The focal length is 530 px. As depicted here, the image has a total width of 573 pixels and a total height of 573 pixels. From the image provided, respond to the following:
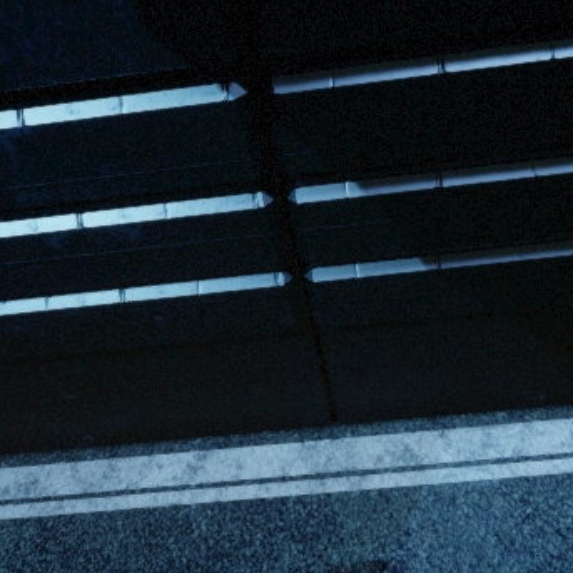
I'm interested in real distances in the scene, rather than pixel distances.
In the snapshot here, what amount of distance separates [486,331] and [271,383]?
2.61m

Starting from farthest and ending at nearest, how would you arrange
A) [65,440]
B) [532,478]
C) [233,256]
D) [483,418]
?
[65,440] → [483,418] → [532,478] → [233,256]

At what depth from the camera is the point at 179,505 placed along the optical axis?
7.00 meters

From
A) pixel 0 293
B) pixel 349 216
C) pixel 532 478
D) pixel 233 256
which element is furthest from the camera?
pixel 532 478

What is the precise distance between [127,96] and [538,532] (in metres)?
6.06

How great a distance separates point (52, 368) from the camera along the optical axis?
6473 millimetres

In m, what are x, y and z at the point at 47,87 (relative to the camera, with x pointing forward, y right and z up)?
(3.79, -1.62, 1.38)

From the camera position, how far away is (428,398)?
6.73 m

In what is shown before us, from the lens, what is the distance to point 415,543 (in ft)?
20.0

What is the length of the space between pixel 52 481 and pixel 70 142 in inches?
209

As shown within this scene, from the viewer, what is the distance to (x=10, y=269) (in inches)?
198

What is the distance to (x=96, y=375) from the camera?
6.55 m

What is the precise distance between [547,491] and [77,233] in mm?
5816

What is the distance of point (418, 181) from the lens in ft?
13.8

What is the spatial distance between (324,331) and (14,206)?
3148mm

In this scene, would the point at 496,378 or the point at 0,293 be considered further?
the point at 496,378

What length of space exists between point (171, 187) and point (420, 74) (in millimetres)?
2088

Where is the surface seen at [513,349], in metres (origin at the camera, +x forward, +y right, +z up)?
(5.98, 2.64, -0.72)

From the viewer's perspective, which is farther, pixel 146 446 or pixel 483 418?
pixel 146 446

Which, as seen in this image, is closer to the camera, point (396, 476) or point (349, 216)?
point (349, 216)

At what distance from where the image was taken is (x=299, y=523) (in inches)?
257

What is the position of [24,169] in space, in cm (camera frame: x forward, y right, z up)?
(426, -198, 90)

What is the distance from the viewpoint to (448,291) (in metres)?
5.03
